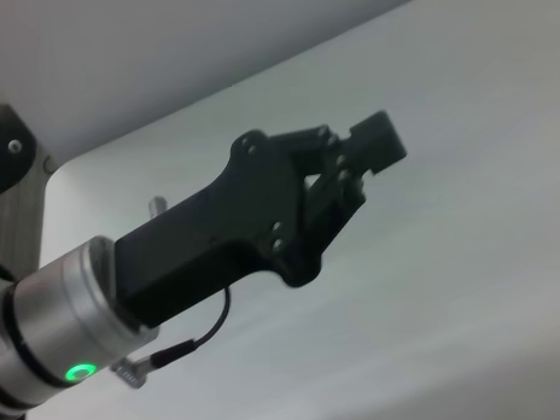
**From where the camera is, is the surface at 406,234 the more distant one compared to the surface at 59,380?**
Yes

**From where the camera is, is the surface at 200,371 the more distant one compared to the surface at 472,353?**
Yes

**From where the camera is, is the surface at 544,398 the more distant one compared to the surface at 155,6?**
No

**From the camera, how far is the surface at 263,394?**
Roughly 41.3 cm

